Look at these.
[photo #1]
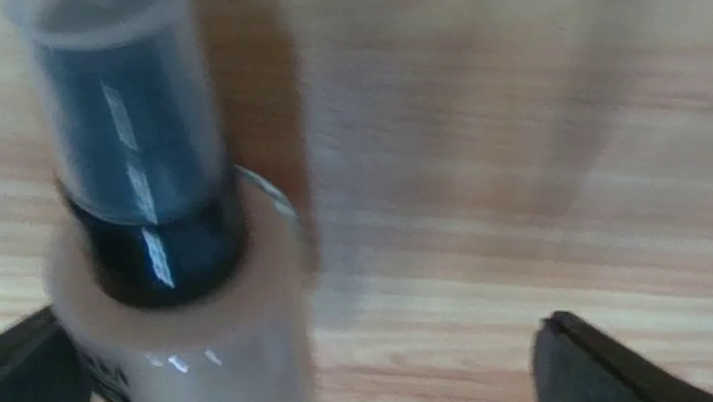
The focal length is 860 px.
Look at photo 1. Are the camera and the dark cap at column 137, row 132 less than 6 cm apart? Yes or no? no
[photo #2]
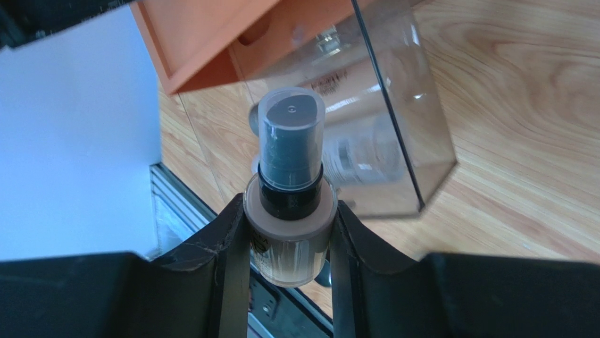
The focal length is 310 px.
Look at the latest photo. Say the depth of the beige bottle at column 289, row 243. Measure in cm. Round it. 11 cm
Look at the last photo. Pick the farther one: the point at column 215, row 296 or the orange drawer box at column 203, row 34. the orange drawer box at column 203, row 34
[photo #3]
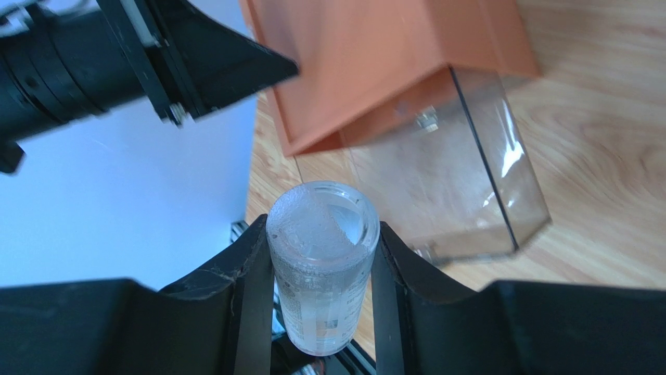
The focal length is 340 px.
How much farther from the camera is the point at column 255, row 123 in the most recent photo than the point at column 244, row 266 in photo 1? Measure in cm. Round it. 50 cm
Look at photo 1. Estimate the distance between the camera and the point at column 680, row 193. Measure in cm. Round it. 15 cm
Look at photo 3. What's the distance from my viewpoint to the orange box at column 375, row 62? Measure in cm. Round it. 20 cm
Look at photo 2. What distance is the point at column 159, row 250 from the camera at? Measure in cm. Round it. 81 cm
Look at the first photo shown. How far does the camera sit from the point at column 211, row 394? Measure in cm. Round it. 11 cm
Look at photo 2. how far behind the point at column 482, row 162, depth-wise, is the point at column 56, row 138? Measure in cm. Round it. 26 cm
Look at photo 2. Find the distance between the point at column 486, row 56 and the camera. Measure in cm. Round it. 21 cm
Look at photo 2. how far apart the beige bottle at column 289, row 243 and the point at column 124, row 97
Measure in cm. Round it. 55 cm
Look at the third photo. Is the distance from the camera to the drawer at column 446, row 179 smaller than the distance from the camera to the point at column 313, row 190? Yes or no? no
